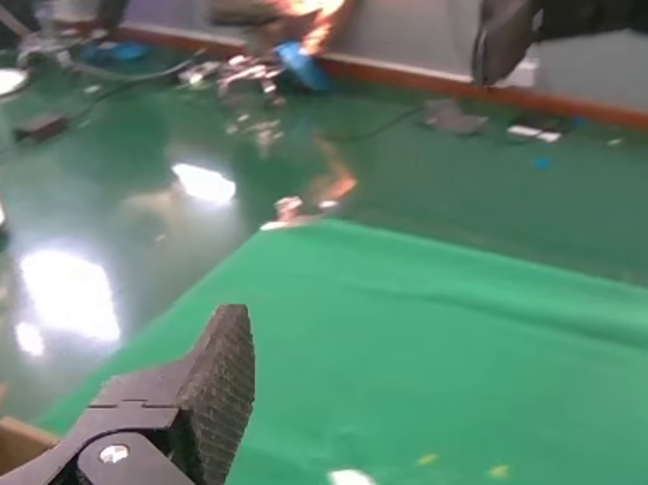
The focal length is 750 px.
Distance of pixel column 50, row 23 from the lens? Answer in feet. Roughly is fine.
12
Along the viewing direction, how far away is pixel column 541, row 99? Answer in feet. Roughly is fine.
10
Is pixel column 580, row 168 more distant from the camera than 10 feet? Reply YES or NO.
NO
What's the depth of pixel column 619, row 123 in this frame? Answer in feet. Roughly is fine.
10
Depth order question: does pixel column 269, row 438 come after pixel column 159, row 147 going away from the camera? Reply YES or NO.
NO
